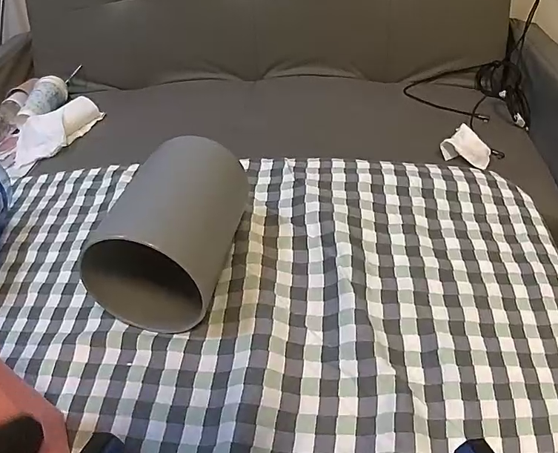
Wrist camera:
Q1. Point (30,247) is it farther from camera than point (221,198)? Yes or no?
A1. Yes

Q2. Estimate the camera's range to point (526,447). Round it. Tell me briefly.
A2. Roughly 18 centimetres from the viewpoint.

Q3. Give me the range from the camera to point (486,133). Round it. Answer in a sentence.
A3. It's 81 centimetres away.

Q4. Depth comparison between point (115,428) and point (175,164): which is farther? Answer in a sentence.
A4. I think point (175,164).

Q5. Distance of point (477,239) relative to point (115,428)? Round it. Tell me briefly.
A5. Estimated: 25 centimetres.

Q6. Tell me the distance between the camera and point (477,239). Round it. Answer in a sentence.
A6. It's roughly 29 centimetres from the lens.

